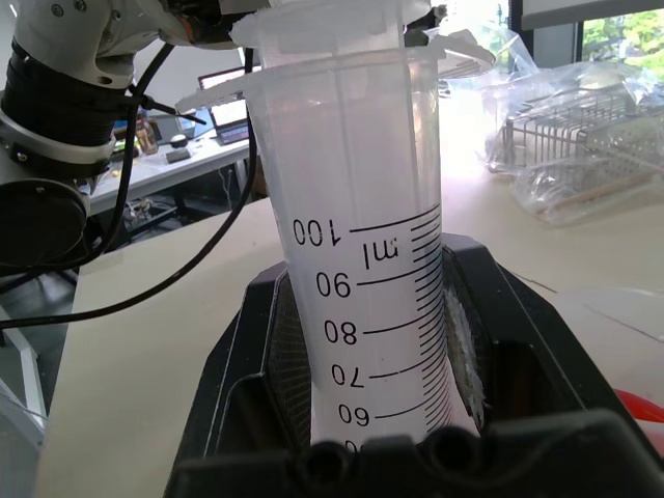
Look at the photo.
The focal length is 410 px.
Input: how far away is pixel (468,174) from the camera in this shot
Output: 59.9 cm
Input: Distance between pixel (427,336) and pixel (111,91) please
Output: 22.2 cm
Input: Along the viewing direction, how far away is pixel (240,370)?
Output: 6.3 cm
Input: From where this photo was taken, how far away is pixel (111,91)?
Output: 22.3 cm
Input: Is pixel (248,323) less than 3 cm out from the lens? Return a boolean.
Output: false
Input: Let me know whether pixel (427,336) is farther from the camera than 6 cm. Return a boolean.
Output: true
